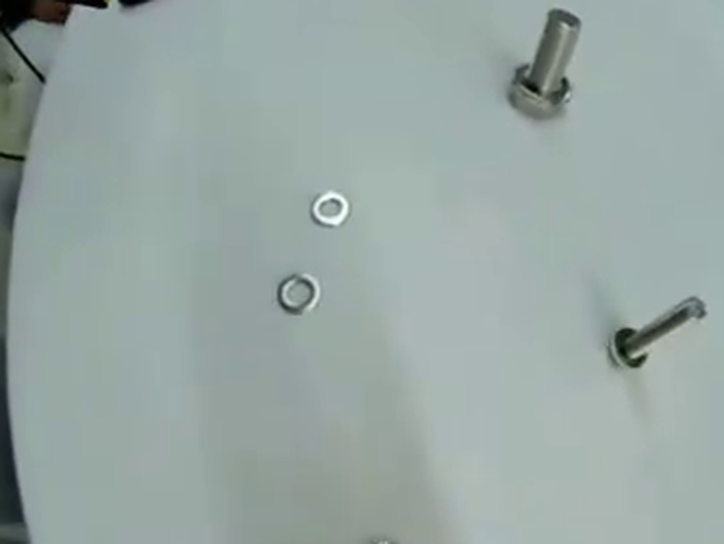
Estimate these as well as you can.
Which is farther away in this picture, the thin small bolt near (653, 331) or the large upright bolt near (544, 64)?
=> Comparing how far the thin small bolt near (653, 331) and the large upright bolt near (544, 64) are from the camera, the farther is the large upright bolt.
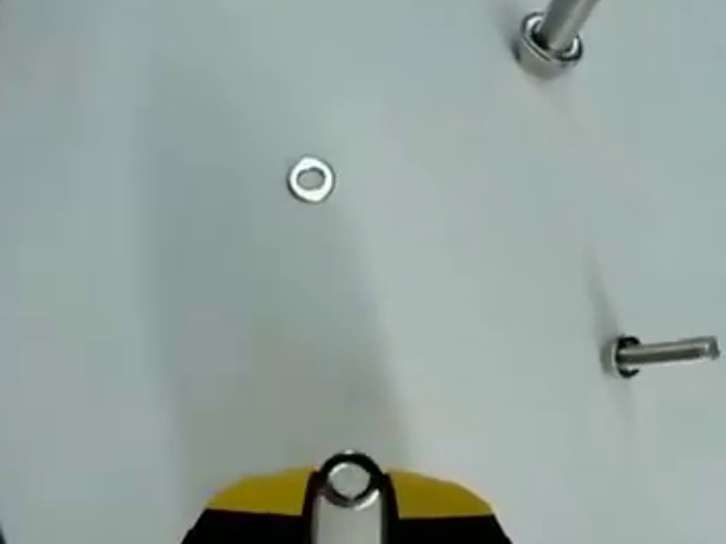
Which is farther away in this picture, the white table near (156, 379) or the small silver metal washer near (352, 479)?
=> Comparing how far the white table near (156, 379) and the small silver metal washer near (352, 479) are from the camera, the farther is the white table.
